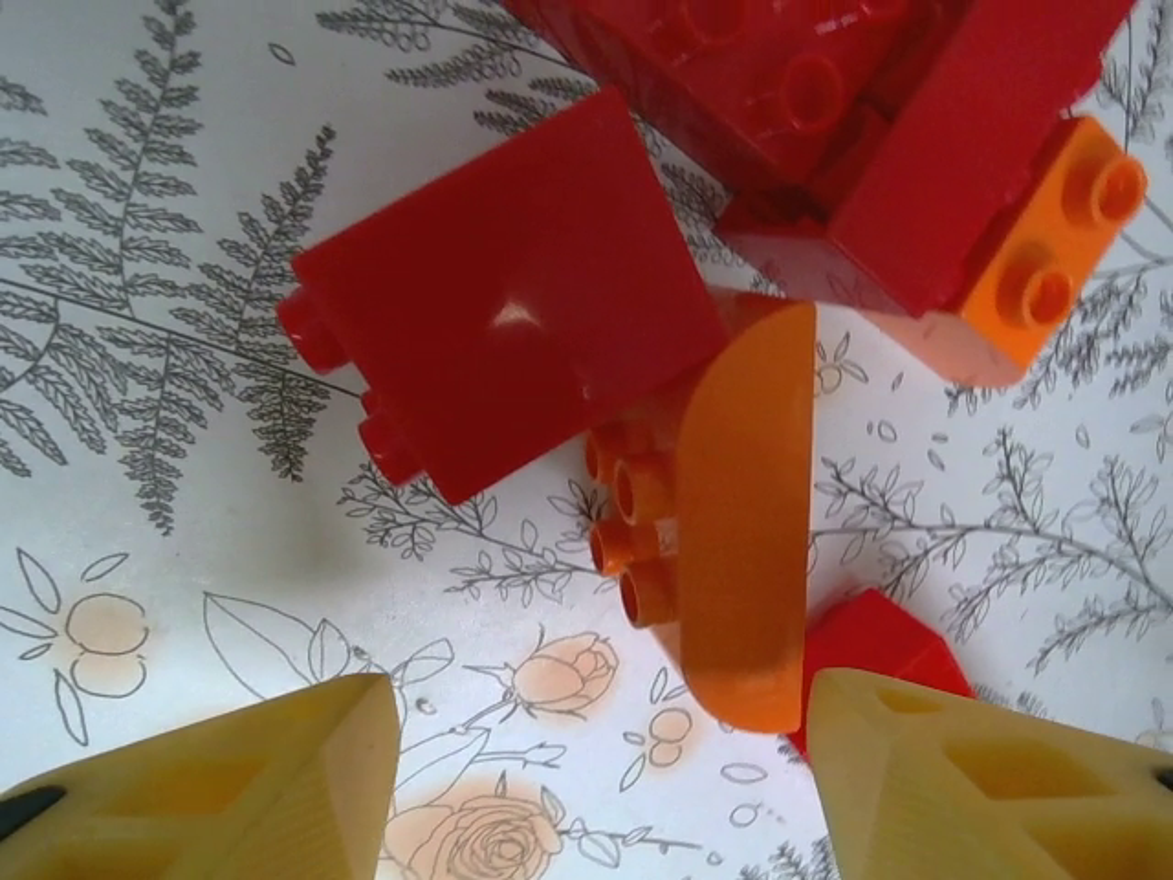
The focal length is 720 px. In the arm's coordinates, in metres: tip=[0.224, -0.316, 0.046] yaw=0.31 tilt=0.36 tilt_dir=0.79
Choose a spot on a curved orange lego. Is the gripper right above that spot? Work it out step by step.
Curved orange lego: pixel (743, 523)
Going straight down, the gripper lands at: (544, 591)
Offset right in the image ≈ 0.020 m
Offset up in the image ≈ 0.022 m
Image right, in the arm's axes = (cos(yaw), sin(yaw)) = (cos(0.31), sin(0.31)) = (0.952, 0.305)
Image up, in the arm's axes = (-sin(yaw), cos(yaw)) = (-0.305, 0.952)
Move = offset right · image right + offset up · image up = 0.020 · (0.952, 0.305) + 0.022 · (-0.305, 0.952) = (0.012, 0.027) m
Goal = tip + move = (0.224, -0.316) + (0.012, 0.027) = (0.236, -0.289) m
Distance to move = √(0.012² + 0.027²) = 0.030 m
Lined up (within 0.02 m)? 0.030 ≥ 0.02, so no
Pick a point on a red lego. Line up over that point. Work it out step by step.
Red lego: pixel (504, 321)
Going straight down, the gripper lands at: (544, 591)
Offset right in the image ≈ -0.010 m
Offset up in the image ≈ 0.050 m
Image right, in the arm's axes = (cos(yaw), sin(yaw)) = (cos(0.31), sin(0.31)) = (0.952, 0.305)
Image up, in the arm's axes = (-sin(yaw), cos(yaw)) = (-0.305, 0.952)
Move = offset right · image right + offset up · image up = -0.010 · (0.952, 0.305) + 0.050 · (-0.305, 0.952) = (-0.025, 0.045) m
Goal = tip + move = (0.224, -0.316) + (-0.025, 0.045) = (0.199, -0.271) m
Distance to move = √((-0.025)² + 0.045²) = 0.051 m
Lined up to begin with (within 0.02 m)? 0.051 ≥ 0.02, so no
